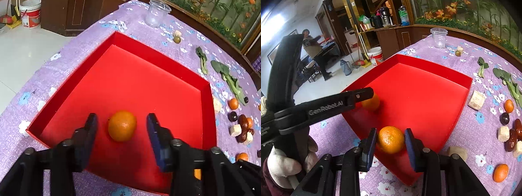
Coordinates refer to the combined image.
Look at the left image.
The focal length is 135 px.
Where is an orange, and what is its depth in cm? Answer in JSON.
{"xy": [122, 126], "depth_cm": 12.8}
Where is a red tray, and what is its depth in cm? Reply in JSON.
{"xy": [157, 54], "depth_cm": 26.0}
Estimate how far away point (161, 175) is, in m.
0.14
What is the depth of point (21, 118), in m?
0.12
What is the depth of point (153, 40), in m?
0.35
